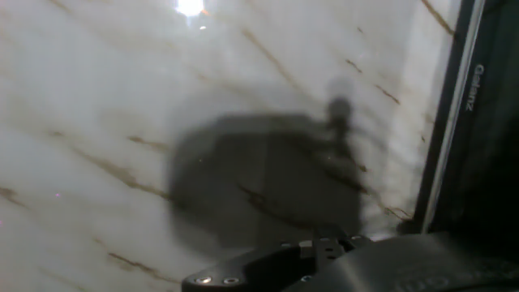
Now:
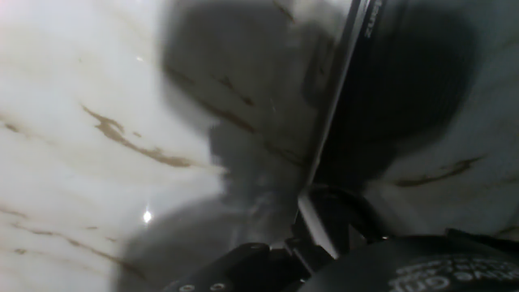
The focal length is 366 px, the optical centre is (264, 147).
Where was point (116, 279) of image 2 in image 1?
out of view
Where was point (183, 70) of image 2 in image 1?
[314, 149]
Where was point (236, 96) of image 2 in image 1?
[354, 166]
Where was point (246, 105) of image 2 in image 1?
[362, 173]
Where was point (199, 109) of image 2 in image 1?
[325, 179]
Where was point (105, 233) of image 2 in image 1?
out of view
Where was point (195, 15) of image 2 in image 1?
[324, 107]
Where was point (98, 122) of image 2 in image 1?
[248, 197]
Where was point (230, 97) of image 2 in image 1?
[350, 167]
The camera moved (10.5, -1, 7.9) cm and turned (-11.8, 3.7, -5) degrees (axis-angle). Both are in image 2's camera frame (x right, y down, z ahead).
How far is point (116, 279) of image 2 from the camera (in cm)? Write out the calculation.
Match in image 1: out of view, so can't triangulate
Depth ~ 42.2 cm
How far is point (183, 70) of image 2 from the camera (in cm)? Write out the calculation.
Match in image 1: (314, 149)
Lens distortion: small
Corrected for the turn = (314, 149) rotated by (11.8, -3.7, 5) degrees = (294, 76)
Disparity in x = 294 - 183 = 111 px
Pixels from centre = 294 - 264 = 30 px
Depth = (focal length * move right - pixels from centre * move ahead) / disparity = (366 * 10.5 - 30 * 7.9) / 111 = (3843 - 237) / 111 = 3606 / 111 = 32.5 cm
